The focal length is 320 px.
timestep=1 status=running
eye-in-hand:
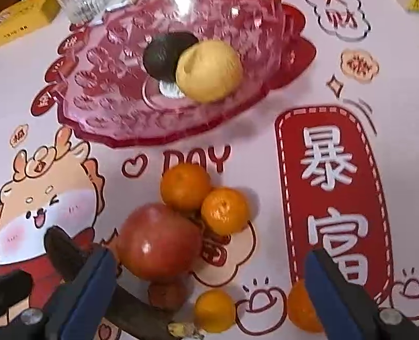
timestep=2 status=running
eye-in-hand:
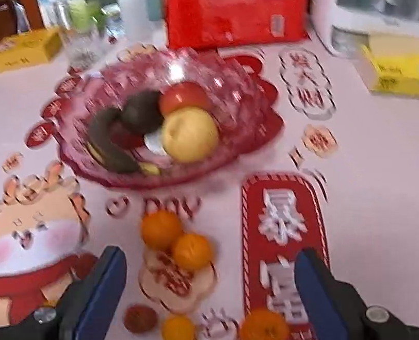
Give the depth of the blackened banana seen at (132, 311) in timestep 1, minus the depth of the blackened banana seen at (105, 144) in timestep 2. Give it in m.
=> -0.142 m.
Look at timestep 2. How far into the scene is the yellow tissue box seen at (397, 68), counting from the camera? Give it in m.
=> 0.465 m.
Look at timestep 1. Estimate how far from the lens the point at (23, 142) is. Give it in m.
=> 0.389 m.
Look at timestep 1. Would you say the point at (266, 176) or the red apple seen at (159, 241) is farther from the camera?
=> The point at (266, 176).
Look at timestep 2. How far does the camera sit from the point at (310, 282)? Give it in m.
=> 0.099 m.
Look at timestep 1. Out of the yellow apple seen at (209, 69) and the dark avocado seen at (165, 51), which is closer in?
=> The yellow apple.
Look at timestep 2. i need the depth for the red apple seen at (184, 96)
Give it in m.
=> 0.406 m.
